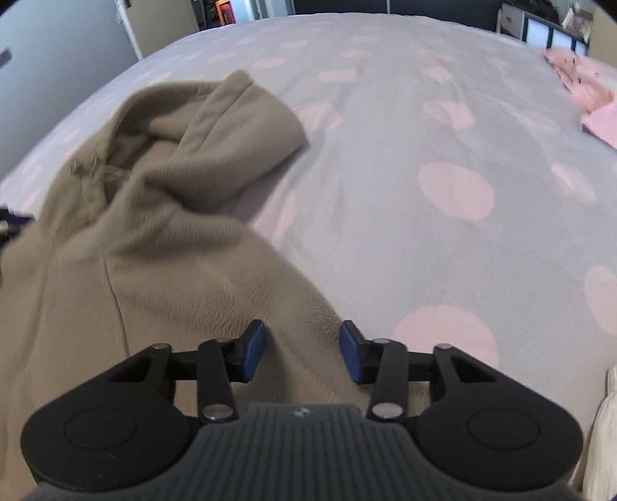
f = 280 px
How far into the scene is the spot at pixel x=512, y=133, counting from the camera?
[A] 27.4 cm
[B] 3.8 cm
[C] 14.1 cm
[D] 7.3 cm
A
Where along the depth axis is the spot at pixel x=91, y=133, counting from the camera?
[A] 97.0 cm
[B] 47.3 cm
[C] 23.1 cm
B
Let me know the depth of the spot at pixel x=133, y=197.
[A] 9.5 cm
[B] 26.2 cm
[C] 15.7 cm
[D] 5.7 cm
C
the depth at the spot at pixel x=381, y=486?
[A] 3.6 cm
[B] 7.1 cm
A
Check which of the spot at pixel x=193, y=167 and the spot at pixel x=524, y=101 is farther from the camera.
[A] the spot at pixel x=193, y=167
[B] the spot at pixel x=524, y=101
B
